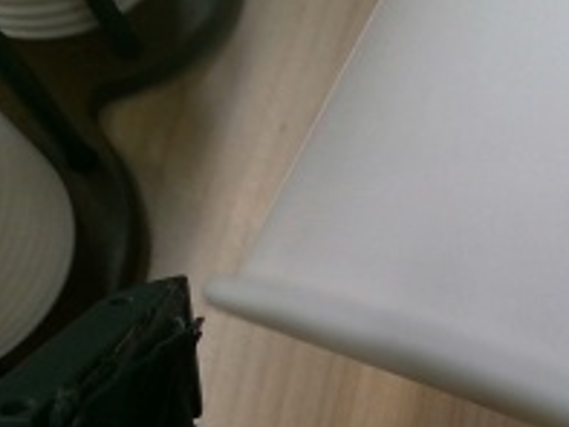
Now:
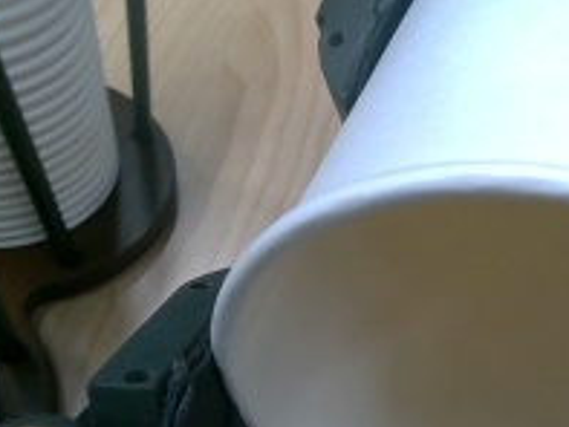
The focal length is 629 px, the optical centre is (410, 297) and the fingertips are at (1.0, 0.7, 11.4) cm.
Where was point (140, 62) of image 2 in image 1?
out of view
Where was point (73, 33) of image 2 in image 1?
out of view
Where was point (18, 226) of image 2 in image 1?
[63, 11]
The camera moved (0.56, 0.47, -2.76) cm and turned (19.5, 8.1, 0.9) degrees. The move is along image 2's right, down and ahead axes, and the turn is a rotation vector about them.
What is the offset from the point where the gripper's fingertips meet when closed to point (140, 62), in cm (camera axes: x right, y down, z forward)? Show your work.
In image 1: out of view, so can't triangulate
Estimated depth ≈ 22.4 cm
Right of the camera ≈ -9.7 cm
Down from the camera ≈ -8.5 cm
Offset = (right, down, depth) - fingertips = (-9.7, -8.5, 22.4) - (1.0, 0.7, 11.4) = (-10.7, -9.2, 11.0) cm
Between the fingers? no
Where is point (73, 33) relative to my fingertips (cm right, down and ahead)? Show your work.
In image 1: out of view, so can't triangulate
Estimated depth ≈ 17.6 cm
Right of the camera = (x - centre x) * depth / focal length = (73 - 410) * 17.6 / 629 = -9.4 cm
Down from the camera = (y - centre y) * depth / focal length = (33 - 297) * 17.6 / 629 = -7.4 cm
Offset = (right, down, depth) - fingertips = (-9.4, -7.4, 17.6) - (1.0, 0.7, 11.4) = (-10.4, -8.1, 6.2) cm
Between the fingers? no
